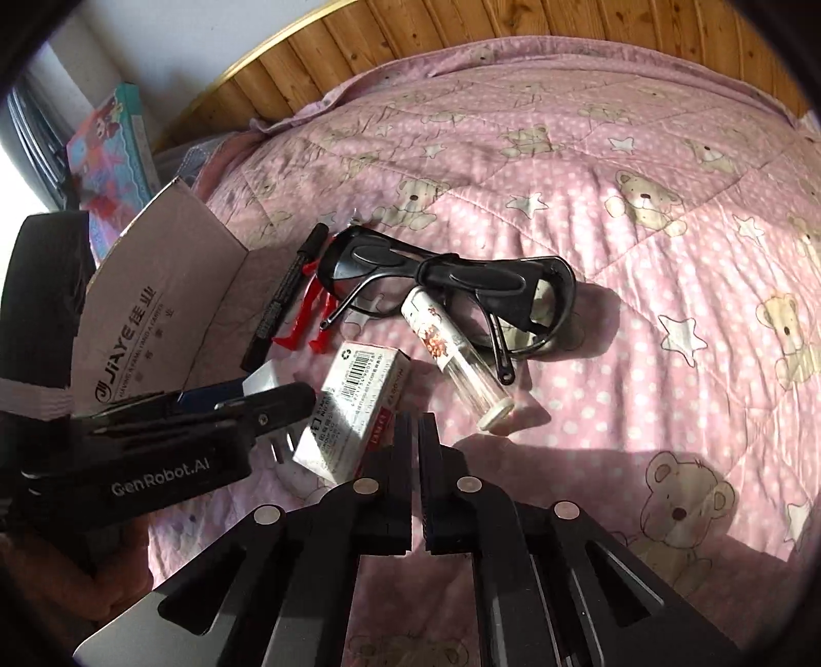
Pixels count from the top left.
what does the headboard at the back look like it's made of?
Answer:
wooden planks
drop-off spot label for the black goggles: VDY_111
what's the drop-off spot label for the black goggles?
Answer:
the black goggles go to VDY_111.
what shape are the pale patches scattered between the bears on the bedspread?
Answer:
they're five-pointed stars.
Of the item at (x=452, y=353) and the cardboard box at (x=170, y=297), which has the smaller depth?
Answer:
the item at (x=452, y=353)
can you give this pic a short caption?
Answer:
gripper over odds and ends on a pink bed
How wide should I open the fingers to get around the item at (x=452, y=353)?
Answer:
about 1.8 centimetres
